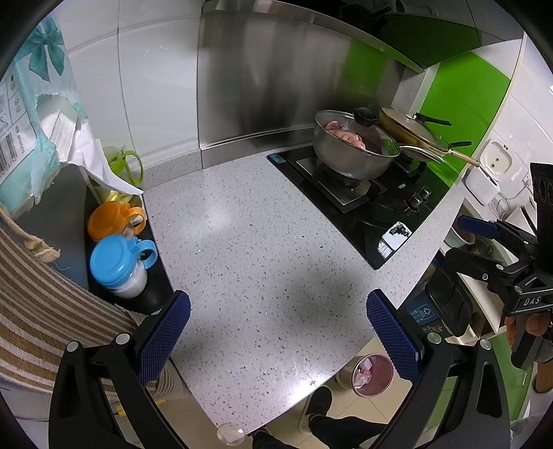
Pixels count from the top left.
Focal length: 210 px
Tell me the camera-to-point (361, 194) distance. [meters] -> Around 0.529 m.
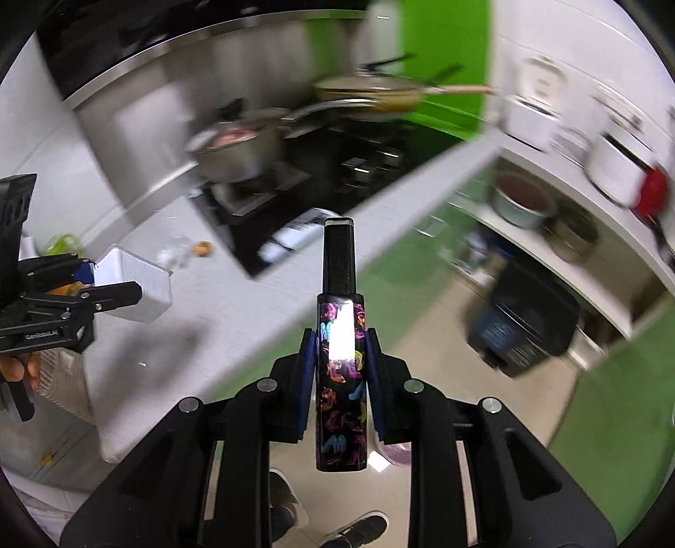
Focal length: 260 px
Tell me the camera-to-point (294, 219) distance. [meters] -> Around 0.466 m.
